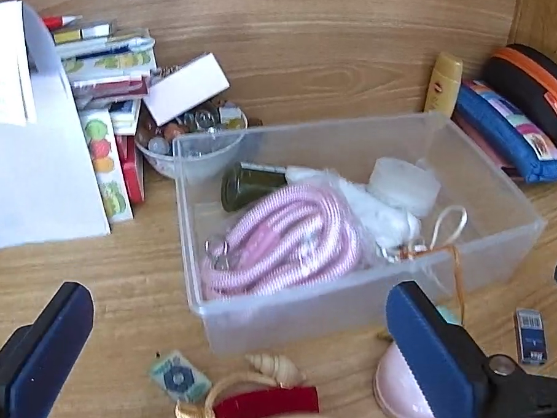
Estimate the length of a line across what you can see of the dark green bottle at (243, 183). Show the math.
Actual size: about 5.2 cm
Opposite edges: (220, 197), (275, 166)
Size in pixels = sqrt((275 - 220)^2 + (197 - 166)^2) = 63 px
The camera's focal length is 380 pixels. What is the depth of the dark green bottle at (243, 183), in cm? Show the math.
Depth = focal length * actual size / size in pixels = 380 * 5.2 / 63 = 31.4 cm
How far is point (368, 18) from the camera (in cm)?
38.2
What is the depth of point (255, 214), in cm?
27.0
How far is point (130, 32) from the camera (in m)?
0.316
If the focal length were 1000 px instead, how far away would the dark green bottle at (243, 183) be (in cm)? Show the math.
Depth = focal length * actual size / size in pixels = 1000 * 5.2 / 63 = 82.5 cm
